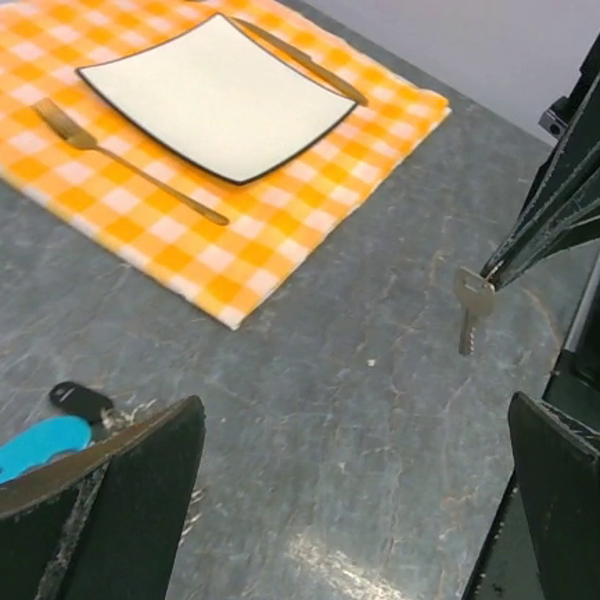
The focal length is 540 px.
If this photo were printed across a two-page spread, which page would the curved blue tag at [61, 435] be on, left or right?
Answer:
left
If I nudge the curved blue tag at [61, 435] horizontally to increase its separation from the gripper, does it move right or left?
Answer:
left
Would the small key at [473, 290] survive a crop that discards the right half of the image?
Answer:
no
